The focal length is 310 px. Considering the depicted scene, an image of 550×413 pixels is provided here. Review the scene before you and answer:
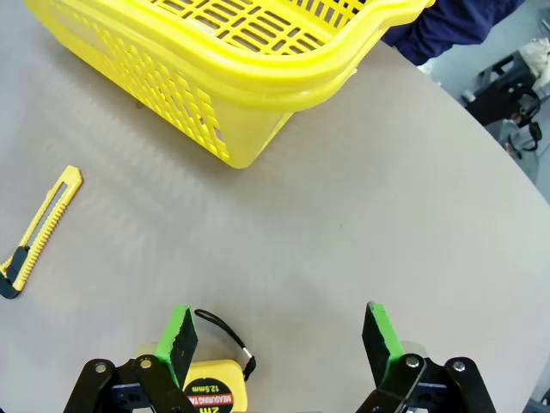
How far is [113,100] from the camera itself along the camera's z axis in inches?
10.34

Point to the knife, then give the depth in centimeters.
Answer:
[39,237], 22.0 centimeters

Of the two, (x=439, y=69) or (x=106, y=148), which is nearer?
(x=106, y=148)

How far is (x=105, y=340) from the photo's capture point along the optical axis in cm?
22.2

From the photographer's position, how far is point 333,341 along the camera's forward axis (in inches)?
9.78

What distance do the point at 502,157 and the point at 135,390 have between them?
42.6 cm

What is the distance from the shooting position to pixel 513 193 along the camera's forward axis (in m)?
0.31

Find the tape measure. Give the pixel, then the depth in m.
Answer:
(211, 391), 0.208 m

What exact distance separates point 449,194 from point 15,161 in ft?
1.49

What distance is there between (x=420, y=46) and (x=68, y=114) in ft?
1.69

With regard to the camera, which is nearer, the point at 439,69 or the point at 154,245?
the point at 154,245

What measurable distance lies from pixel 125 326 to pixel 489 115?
1.85 metres

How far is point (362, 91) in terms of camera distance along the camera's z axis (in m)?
0.30

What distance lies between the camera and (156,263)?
0.792 feet

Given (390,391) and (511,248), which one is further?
(511,248)

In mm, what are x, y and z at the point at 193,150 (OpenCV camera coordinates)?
(-71, -56, 264)

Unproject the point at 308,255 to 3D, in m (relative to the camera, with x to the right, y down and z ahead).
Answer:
(0.028, 0.035, 0.260)

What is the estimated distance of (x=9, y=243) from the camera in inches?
8.73

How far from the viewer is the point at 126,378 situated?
8.5 centimetres
